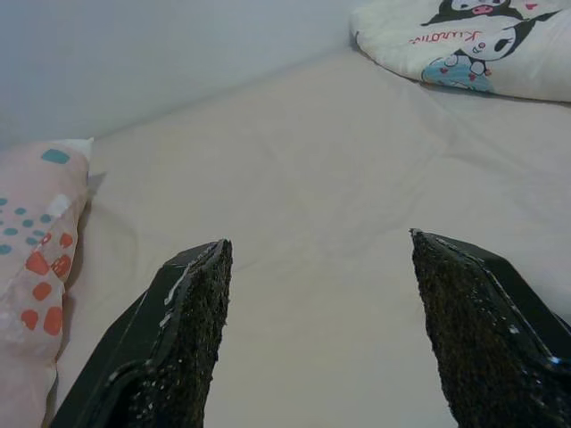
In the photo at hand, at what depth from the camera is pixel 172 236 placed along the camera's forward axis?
595mm

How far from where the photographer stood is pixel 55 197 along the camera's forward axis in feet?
1.872

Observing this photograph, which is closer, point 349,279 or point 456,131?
point 349,279

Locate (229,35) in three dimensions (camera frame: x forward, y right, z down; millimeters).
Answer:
(884, -143, -436)

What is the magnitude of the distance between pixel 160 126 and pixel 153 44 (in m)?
0.187

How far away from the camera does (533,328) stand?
61 mm

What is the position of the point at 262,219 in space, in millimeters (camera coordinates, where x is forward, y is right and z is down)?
(576, -40, 9)

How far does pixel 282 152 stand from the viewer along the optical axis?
70.6 centimetres

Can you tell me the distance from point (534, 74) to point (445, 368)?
691 mm

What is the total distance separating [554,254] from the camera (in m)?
0.426

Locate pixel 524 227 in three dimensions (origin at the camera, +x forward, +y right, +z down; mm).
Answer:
(459, 298, 17)

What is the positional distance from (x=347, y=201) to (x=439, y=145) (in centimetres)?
19.4

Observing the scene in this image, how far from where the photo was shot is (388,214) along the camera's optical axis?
0.525 meters

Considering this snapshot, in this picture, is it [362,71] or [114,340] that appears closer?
[114,340]

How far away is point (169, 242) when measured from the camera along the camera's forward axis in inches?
23.06

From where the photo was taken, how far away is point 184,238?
23.04 inches

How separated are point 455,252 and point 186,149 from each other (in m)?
0.765

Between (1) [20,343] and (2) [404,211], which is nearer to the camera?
(1) [20,343]

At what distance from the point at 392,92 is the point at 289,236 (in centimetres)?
42.8

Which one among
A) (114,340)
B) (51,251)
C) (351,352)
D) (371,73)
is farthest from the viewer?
(371,73)

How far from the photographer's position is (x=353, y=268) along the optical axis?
473 millimetres

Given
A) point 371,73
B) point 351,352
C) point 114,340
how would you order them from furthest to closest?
point 371,73
point 351,352
point 114,340

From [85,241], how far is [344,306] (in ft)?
1.530
